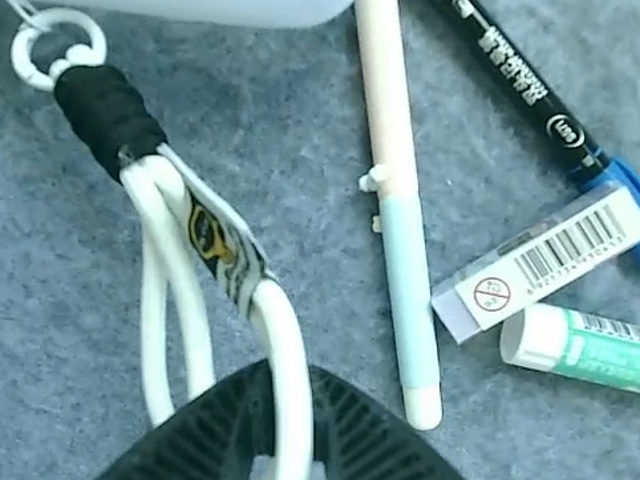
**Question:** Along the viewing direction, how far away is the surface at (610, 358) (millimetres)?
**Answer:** 163 mm

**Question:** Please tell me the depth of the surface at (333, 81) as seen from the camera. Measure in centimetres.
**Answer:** 17.7 cm

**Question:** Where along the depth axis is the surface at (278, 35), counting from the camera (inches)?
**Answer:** 6.9 in

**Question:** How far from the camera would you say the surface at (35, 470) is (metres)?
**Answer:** 0.187 m

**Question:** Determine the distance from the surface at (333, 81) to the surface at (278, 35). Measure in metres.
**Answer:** 0.021 m

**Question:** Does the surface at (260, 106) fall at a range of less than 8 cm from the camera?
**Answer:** no

